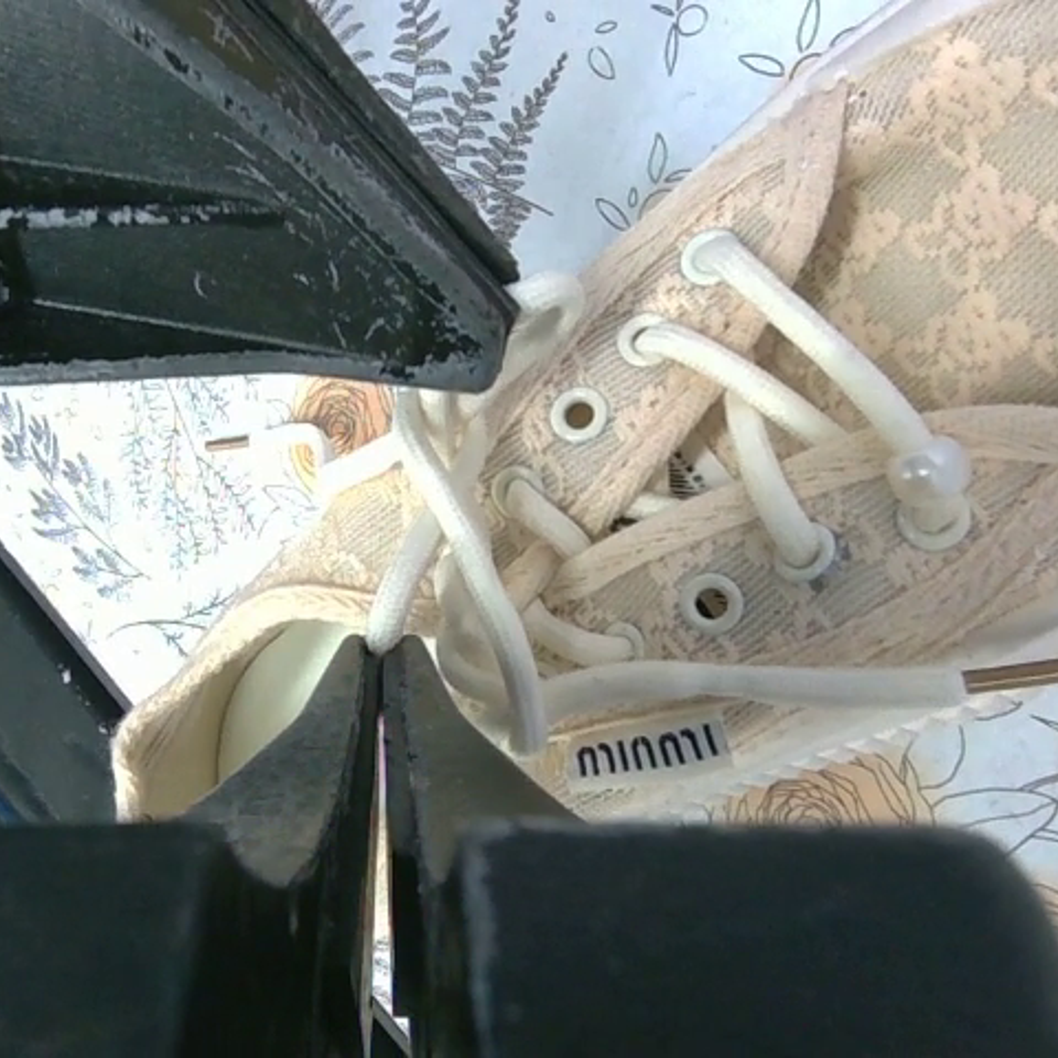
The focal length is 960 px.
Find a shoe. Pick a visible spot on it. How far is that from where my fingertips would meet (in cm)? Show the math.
Where the fingertips would meet: pixel (382, 657), depth ≈ 14.9 cm
Shoe: pixel (973, 274), depth ≈ 14.0 cm
Forward = object depth - fingertip depth = 14.0 - 14.9 = -0.9 cm
Right of the fingertips ≈ 8.8 cm
Down from the fingertips ≈ -5.8 cm
Distance = √(forward² + right² + down²) = √((-0.9)² + 8.8² + (-5.8)²) = 10.6 cm
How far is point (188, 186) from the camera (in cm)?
11.5
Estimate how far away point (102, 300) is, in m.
0.131
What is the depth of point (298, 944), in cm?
4.8
